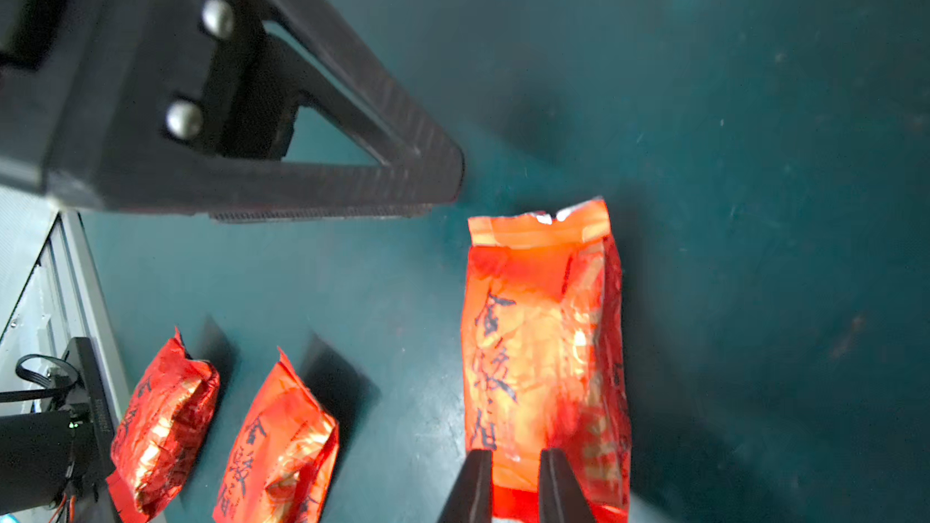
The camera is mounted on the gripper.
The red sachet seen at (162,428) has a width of 2.0 in.
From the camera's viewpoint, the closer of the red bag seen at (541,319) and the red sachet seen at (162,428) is the red bag.
